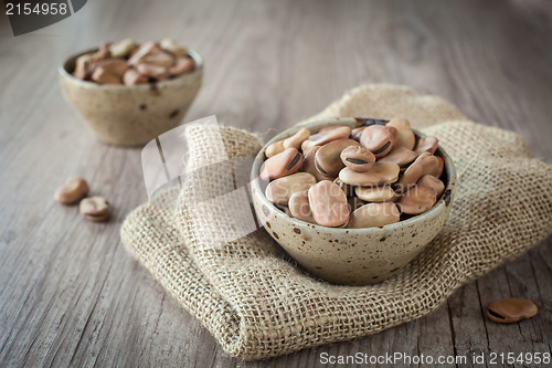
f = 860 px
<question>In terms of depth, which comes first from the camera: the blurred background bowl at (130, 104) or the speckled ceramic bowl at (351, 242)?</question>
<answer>The speckled ceramic bowl.</answer>
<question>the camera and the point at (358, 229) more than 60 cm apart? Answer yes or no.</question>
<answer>no</answer>
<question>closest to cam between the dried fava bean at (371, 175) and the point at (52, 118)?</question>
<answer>The dried fava bean at (371, 175), it seems.</answer>
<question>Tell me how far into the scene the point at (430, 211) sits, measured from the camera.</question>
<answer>The camera is 34.1 cm from the point at (430, 211).</answer>
